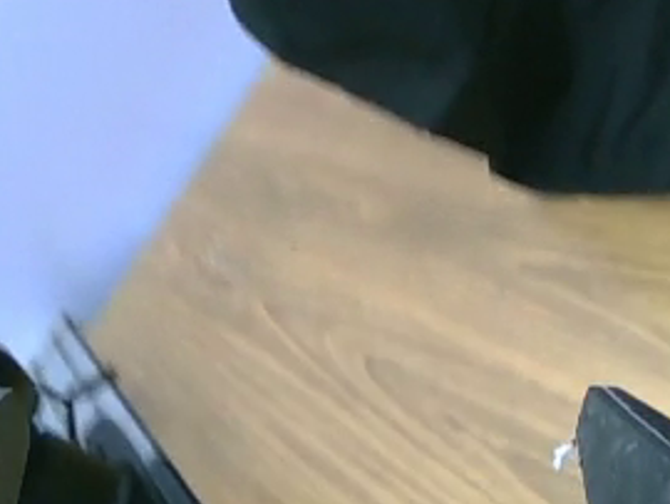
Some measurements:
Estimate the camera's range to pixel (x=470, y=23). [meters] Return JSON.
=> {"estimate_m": 0.367}
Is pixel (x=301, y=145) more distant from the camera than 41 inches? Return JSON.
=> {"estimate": false}
